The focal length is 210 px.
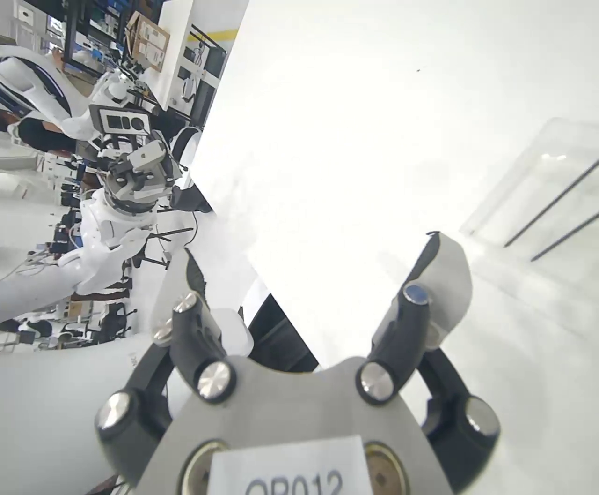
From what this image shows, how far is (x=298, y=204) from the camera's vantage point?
0.35 meters

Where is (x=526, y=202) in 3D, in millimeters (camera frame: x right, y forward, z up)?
(176, 172, 25)

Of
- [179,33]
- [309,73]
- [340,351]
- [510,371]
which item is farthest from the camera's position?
[179,33]

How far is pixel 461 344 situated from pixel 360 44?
1.279 ft

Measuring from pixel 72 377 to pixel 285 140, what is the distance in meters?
0.51

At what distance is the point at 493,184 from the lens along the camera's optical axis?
0.615ft

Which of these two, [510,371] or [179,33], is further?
[179,33]

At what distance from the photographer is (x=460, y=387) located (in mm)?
69

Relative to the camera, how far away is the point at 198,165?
65.0 centimetres

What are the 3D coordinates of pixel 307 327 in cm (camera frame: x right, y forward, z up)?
(-0.9, 30.8, -14.0)

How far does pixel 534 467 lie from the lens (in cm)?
15.0

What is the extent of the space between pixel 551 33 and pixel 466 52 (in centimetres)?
6.1

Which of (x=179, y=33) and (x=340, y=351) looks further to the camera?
(x=179, y=33)

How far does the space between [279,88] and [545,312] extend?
19.32 inches

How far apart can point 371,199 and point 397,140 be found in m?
0.07

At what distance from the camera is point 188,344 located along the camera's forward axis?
0.214ft

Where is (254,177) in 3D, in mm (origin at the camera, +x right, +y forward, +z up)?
(-124, 445, 116)

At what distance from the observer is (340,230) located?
11.51 inches

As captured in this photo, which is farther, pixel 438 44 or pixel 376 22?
pixel 376 22

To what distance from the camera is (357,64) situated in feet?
0.97

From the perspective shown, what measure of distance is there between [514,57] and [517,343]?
24.5 cm

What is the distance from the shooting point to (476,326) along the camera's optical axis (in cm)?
18.4

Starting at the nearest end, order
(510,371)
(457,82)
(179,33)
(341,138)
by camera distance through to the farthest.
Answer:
1. (510,371)
2. (457,82)
3. (341,138)
4. (179,33)
